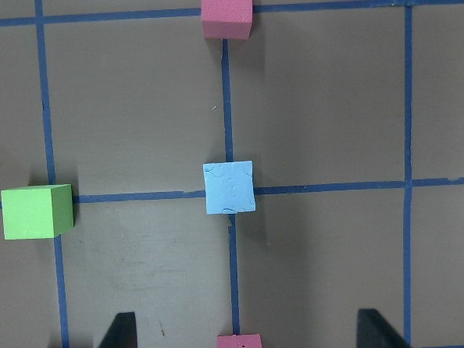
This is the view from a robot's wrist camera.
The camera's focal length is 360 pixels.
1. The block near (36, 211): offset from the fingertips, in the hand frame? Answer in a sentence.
Along the gripper's own axes, the block near (36, 211) is offset from the fingertips by 22.9 cm to the left, 0.0 cm up and 27.1 cm forward.
